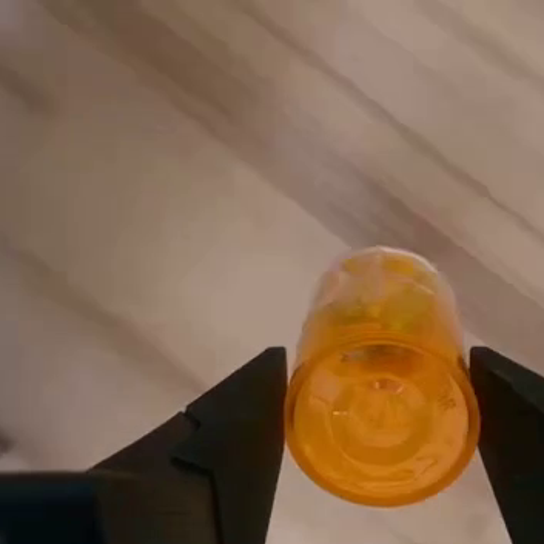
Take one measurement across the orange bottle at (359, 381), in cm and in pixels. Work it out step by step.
Physical size ≈ 3.4 cm
Endpoints: (287, 397), (462, 360)
Size in pixels = sqrt((462 - 287)^2 + (397 - 360)^2) = 179 px
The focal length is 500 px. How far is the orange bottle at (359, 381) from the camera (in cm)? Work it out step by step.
Depth = focal length * physical size / size in pixels = 500 * 3.4 / 179 = 9.5 cm
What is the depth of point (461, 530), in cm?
24.3
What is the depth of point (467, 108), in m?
0.182
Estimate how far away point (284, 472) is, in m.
0.259
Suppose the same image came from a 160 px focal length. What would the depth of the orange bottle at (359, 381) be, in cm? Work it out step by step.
Depth = focal length * physical size / size in pixels = 160 * 3.4 / 179 = 3.0 cm
